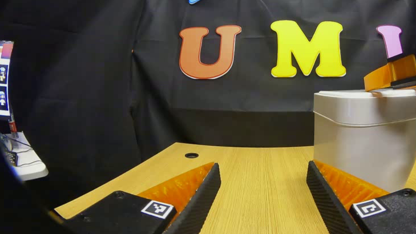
The depth gap between the wooden desk near (257,199) and the farther point (367,27) is 10.0 cm.
Of point (311,89) and the white desktop garbage bin near (368,142), the camera is closer to the white desktop garbage bin near (368,142).
Between point (396,159) and point (317,65), the greater distance from the camera belongs to point (317,65).
